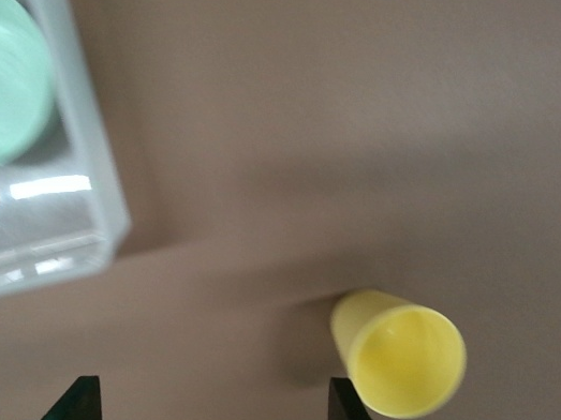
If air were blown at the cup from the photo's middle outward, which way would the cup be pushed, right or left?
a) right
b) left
a
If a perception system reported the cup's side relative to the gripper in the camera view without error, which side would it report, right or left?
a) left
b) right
b
